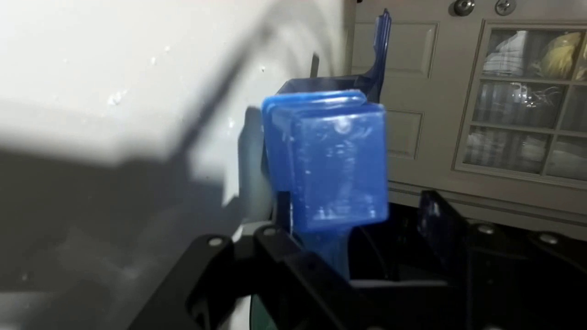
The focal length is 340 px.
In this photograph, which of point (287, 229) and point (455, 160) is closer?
point (287, 229)

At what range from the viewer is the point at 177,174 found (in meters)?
0.16

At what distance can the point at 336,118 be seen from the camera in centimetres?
16.1

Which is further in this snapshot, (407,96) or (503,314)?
(407,96)

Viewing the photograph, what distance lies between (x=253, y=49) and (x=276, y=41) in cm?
3.1

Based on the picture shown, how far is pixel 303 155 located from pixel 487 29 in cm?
125.1

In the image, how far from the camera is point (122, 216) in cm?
13.2

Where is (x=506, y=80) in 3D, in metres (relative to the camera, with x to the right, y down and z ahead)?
(0.727, -0.299, 1.163)

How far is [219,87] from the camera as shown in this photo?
17.6 cm

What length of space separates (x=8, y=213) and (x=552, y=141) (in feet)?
4.76

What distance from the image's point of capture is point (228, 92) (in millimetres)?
184

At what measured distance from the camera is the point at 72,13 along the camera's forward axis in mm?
104

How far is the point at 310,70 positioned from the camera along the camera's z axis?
28.6 centimetres

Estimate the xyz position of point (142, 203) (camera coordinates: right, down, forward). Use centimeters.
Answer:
(-6.4, 1.5, 14.1)

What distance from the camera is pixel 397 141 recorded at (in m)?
1.32

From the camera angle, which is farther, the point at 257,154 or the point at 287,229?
the point at 257,154

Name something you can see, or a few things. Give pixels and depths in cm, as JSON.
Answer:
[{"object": "upright handle", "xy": [381, 51], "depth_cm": 21.3}, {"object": "blue cup", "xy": [340, 169], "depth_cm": 16.3}]

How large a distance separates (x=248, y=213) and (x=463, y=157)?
121.8cm
